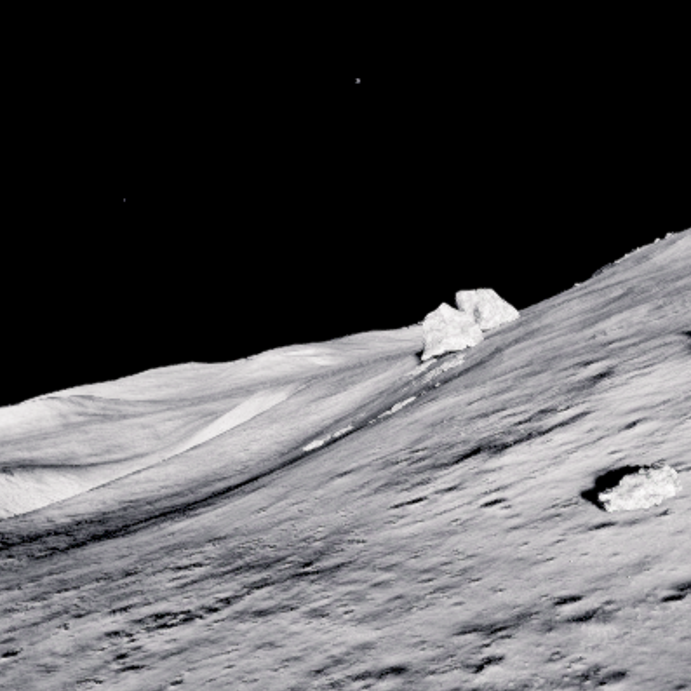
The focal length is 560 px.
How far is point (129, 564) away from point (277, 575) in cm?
1168

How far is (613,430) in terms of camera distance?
20.0 metres

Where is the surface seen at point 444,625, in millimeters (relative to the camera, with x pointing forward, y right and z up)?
(12642, 2065, -6013)

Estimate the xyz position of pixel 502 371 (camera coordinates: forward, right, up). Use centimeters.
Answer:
(3599, 966, -160)

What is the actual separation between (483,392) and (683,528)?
19.1 meters

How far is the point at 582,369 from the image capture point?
94.6ft

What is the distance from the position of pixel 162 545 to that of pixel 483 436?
54.4 ft

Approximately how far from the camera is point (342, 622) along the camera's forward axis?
1423cm

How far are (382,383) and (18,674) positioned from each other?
5489 cm

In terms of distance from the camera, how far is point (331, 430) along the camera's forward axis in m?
55.7

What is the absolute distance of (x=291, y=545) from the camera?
68.3 ft

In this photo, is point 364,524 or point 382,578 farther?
point 364,524

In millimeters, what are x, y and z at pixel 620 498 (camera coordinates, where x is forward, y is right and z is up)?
(14753, 6779, -3792)

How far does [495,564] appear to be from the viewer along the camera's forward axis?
14464 millimetres

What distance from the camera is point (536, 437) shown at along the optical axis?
2216cm

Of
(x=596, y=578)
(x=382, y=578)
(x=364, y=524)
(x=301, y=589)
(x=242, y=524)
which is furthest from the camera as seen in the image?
(x=242, y=524)

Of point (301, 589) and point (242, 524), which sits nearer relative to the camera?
point (301, 589)

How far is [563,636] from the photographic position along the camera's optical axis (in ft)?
36.3

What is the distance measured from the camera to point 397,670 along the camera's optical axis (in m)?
11.6

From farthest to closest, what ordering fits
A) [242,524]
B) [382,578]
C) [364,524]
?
[242,524]
[364,524]
[382,578]

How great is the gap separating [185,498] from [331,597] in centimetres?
3812

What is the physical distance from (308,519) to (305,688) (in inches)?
438
